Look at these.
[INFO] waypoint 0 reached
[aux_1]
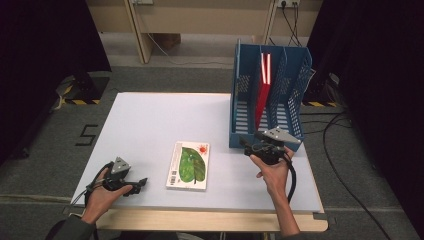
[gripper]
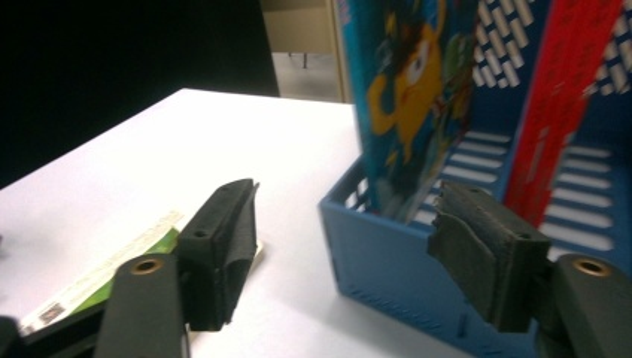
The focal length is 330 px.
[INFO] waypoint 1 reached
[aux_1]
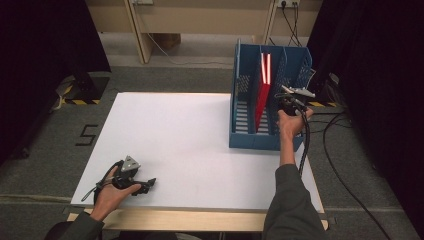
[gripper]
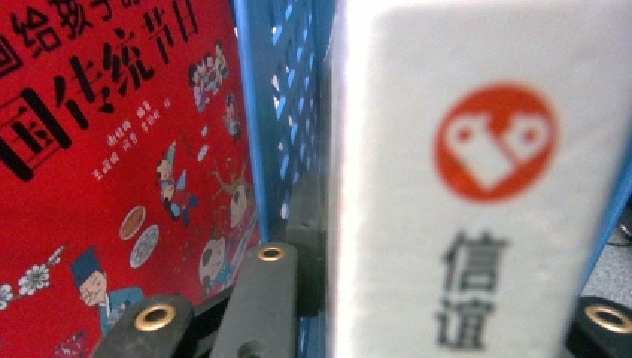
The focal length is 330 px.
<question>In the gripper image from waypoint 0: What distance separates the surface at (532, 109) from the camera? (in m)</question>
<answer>The range from the camera to the surface at (532, 109) is 0.162 m.</answer>
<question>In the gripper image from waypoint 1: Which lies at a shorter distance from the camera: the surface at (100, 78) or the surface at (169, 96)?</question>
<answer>Of the surface at (169, 96) and the surface at (100, 78), the one nearer the lens is the surface at (100, 78).</answer>
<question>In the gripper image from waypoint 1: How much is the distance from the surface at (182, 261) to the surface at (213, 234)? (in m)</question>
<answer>The direct distance between the surface at (182, 261) and the surface at (213, 234) works out to 0.028 m.</answer>
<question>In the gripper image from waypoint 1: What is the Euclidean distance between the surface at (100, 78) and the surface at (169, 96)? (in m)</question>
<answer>Measured point to point, the surface at (100, 78) and the surface at (169, 96) are 0.032 m apart.</answer>
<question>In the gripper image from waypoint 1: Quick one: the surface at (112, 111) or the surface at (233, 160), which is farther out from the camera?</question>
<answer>Of the two, the surface at (233, 160) and the surface at (112, 111), the farther is the surface at (233, 160).</answer>
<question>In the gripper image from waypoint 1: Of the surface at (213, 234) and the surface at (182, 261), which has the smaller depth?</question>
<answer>Comparing how far the surface at (213, 234) and the surface at (182, 261) are from the camera, the nearer is the surface at (182, 261).</answer>
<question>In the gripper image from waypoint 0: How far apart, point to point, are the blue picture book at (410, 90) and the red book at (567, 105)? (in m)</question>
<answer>The Euclidean distance from the blue picture book at (410, 90) to the red book at (567, 105) measures 0.086 m.</answer>
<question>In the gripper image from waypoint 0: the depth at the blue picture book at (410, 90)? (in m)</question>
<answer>From where the picture was taken, the blue picture book at (410, 90) is about 0.212 m away.</answer>
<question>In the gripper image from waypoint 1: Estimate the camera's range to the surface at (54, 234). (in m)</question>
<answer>The photo places the surface at (54, 234) at a depth of 0.083 m.</answer>
